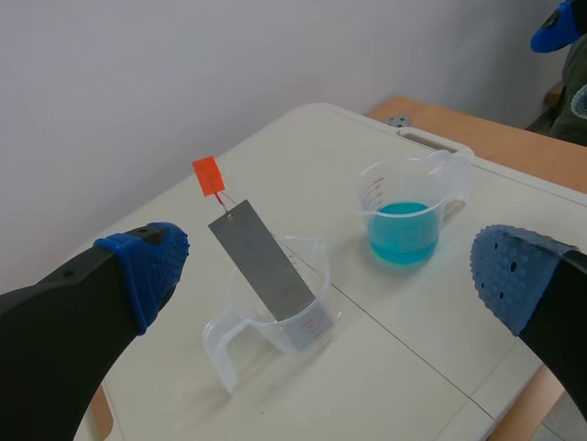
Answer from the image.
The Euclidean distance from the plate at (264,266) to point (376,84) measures 838 mm.
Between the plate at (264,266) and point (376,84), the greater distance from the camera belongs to point (376,84).
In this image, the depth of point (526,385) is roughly 294 mm.
